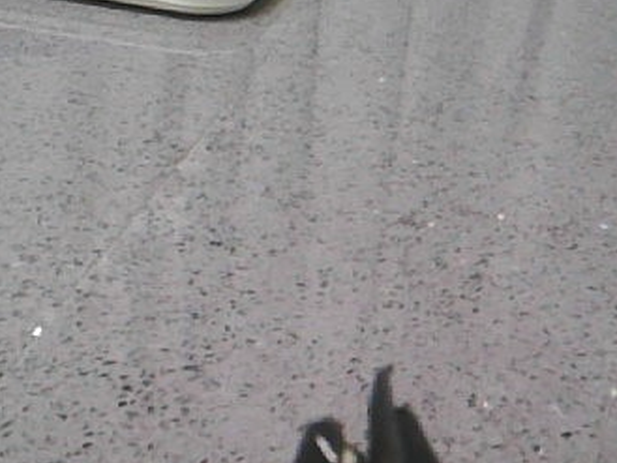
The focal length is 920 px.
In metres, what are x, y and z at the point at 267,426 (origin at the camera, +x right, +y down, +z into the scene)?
(-0.010, 0.045, 0.215)

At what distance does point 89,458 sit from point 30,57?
0.796ft

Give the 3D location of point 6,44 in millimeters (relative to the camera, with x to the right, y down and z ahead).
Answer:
(-132, -82, 412)

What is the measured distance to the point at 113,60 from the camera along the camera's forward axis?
0.405 meters

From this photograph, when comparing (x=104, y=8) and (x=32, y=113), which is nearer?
(x=32, y=113)

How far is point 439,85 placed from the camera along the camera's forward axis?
0.411m

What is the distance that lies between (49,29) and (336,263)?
0.225m

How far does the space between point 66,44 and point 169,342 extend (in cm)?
22.0

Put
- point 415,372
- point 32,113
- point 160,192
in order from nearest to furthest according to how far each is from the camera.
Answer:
point 415,372, point 160,192, point 32,113

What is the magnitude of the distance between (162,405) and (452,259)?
10.7 cm

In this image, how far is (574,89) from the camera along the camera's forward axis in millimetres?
418

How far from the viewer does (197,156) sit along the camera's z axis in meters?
0.332

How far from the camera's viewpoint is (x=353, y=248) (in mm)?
286

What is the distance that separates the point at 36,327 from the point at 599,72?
30.3cm

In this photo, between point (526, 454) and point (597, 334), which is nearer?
point (526, 454)

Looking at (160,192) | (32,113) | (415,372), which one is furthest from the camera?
(32,113)

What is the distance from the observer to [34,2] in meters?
0.464

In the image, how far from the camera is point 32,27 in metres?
0.433

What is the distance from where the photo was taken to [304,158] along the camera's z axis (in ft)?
1.106

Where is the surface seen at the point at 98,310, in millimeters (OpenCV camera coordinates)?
(-56, 21, 251)

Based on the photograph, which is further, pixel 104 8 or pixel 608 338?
pixel 104 8

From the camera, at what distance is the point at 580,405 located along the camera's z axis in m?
0.228

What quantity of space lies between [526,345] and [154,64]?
0.226 metres
